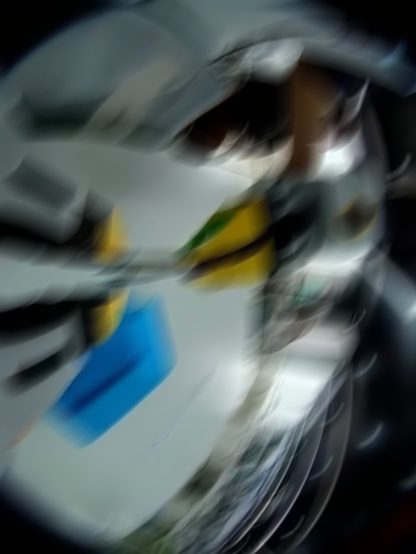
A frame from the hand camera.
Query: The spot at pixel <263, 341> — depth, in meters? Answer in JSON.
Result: {"value_m": 2.1}
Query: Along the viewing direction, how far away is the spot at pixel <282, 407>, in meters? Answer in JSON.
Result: {"value_m": 4.0}
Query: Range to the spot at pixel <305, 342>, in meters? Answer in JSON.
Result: {"value_m": 3.4}
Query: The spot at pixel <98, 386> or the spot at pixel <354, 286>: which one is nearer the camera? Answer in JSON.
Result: {"value": "spot at pixel <98, 386>"}
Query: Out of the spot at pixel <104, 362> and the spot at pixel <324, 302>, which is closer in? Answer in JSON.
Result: {"value": "spot at pixel <104, 362>"}
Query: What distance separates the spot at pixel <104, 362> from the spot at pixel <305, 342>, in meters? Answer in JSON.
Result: {"value_m": 4.2}
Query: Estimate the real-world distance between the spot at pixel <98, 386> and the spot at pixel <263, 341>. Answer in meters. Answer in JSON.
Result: {"value_m": 2.2}
